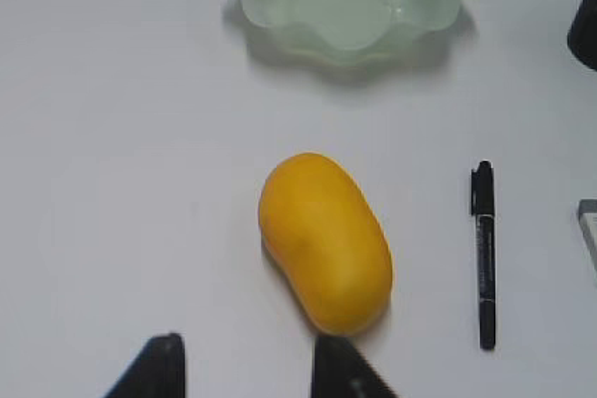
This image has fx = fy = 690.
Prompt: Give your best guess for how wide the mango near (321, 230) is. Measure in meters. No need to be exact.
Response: 0.06

